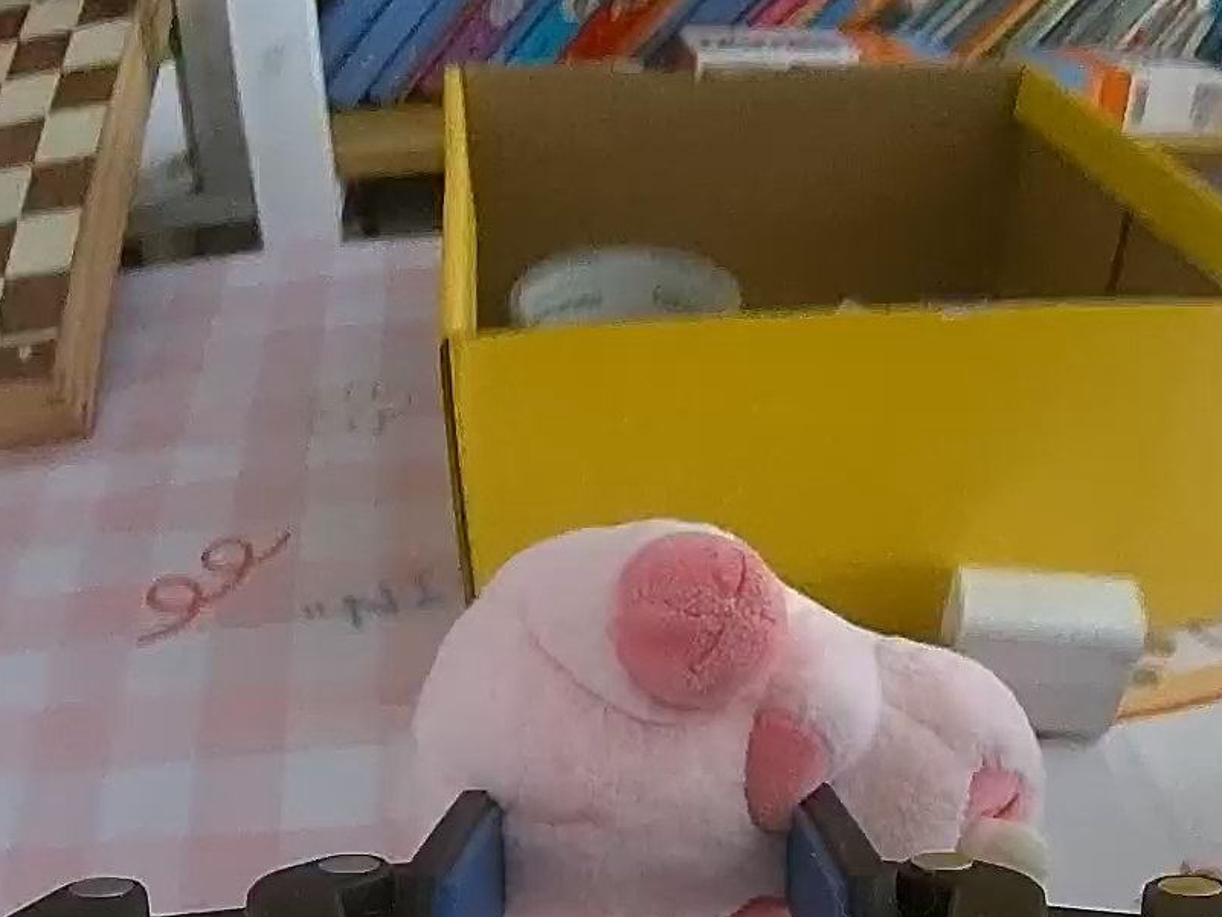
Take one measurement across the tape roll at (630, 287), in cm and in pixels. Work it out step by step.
Real size ~ 8.3 cm
Opposite edges: (512, 290), (736, 278)
Size in the image = sqrt((736 - 512)**2 + (290 - 278)**2) = 224 px
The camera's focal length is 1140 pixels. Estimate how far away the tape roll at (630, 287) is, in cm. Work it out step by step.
Distance from the camera = focal length * real size / size in the image = 1140 * 8.3 / 224 = 42.2 cm
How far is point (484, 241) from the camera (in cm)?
43.9
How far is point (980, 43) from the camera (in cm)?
60.7
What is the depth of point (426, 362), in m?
0.45
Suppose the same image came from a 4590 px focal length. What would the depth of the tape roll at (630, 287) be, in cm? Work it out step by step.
Distance from the camera = focal length * real size / size in the image = 4590 * 8.3 / 224 = 170.1 cm
